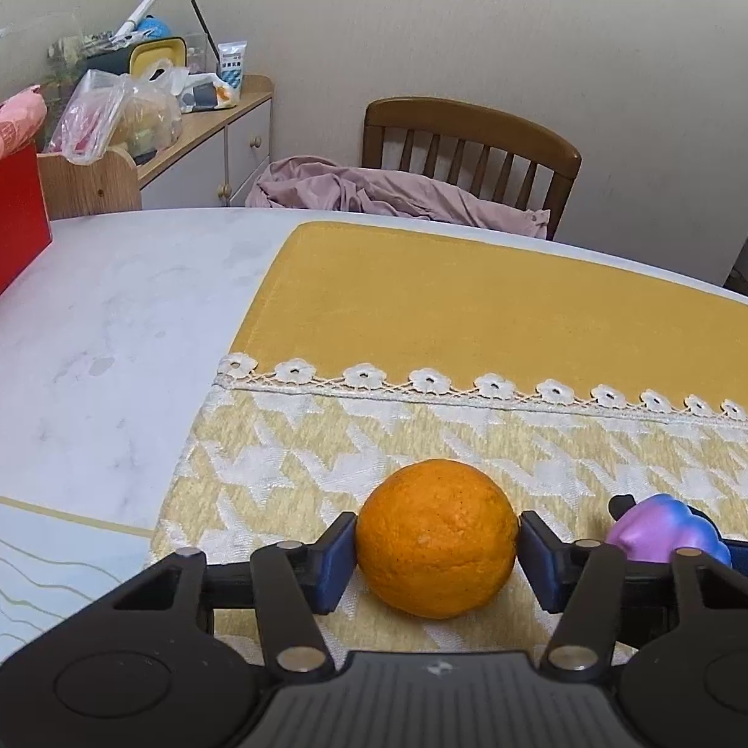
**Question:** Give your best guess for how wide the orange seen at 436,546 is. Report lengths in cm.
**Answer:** 4.9 centimetres

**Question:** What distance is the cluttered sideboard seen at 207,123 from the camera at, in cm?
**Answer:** 52.8 centimetres

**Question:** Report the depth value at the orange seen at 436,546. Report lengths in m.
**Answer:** 0.124 metres

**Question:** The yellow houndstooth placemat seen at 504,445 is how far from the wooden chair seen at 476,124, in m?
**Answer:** 0.830 metres

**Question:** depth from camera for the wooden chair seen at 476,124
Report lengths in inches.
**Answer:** 31.6 inches

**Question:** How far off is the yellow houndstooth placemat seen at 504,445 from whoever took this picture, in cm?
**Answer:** 22.3 centimetres

